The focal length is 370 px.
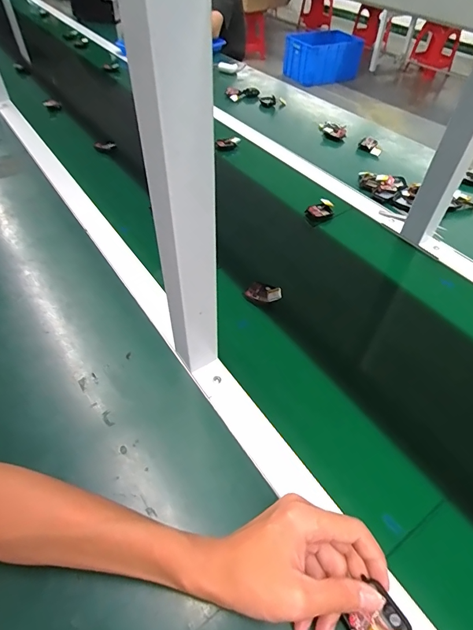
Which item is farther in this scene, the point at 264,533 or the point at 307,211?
the point at 307,211

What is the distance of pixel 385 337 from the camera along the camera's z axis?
847mm

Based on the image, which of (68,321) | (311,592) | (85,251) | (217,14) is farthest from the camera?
(217,14)

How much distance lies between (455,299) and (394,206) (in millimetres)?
205

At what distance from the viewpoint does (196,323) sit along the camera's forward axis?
0.391m

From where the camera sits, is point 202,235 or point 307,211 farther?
point 307,211

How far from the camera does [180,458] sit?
15.08 inches

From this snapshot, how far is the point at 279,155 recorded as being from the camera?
784mm

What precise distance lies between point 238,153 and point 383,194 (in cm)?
32.6

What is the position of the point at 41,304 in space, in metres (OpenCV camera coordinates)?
(-0.268, -0.015, 0.512)

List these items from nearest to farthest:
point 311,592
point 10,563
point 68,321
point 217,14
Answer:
point 311,592 → point 10,563 → point 68,321 → point 217,14

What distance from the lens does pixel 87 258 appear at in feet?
1.873

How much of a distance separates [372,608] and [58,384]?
0.369 meters

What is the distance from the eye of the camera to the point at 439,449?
0.968 m

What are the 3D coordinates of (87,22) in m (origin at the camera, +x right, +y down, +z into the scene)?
(-0.592, -1.162, 1.483)

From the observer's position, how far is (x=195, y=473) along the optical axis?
37.4cm

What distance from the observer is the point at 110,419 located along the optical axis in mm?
408

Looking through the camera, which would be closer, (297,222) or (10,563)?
(10,563)

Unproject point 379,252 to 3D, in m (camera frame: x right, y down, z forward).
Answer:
(0.255, -0.111, 0.665)

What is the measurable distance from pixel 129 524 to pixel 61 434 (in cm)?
14.3

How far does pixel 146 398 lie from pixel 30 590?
188 mm

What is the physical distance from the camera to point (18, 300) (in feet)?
1.707

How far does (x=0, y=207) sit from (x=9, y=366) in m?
0.353
